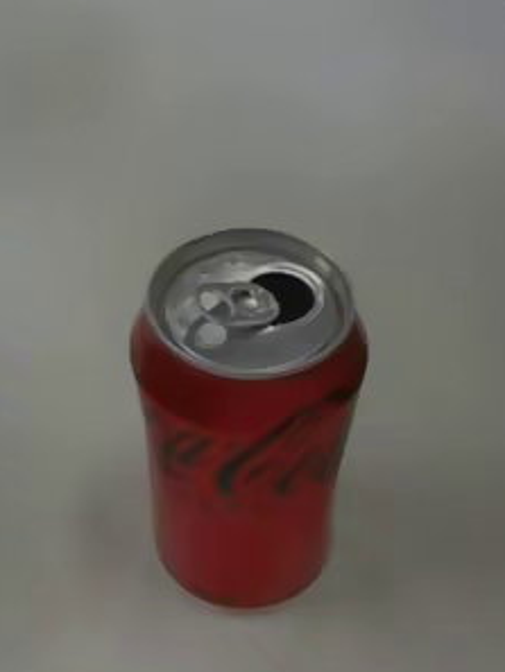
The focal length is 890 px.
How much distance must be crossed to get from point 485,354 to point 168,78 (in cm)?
26.0

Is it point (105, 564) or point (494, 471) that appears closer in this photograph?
point (105, 564)

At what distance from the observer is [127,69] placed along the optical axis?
1.795 feet

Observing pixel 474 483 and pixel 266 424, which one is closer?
pixel 266 424

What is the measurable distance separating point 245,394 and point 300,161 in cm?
28.7

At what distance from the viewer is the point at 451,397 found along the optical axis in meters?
0.38

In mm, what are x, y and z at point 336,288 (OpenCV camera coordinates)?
(23, -12, 244)

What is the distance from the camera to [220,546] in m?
0.27

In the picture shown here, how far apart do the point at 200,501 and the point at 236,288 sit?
0.06 metres

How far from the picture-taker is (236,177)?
1.571 ft

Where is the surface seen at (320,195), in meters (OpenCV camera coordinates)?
(0.035, -0.069, 0.470)

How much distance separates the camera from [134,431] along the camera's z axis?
36.1 centimetres

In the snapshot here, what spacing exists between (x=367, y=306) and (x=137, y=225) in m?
0.12

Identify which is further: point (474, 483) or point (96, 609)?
point (474, 483)

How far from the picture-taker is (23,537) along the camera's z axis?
0.33 metres

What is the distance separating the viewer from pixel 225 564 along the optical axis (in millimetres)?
276

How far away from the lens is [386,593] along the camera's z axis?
31.0 centimetres

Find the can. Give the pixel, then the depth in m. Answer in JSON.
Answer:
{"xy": [247, 419], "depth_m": 0.226}
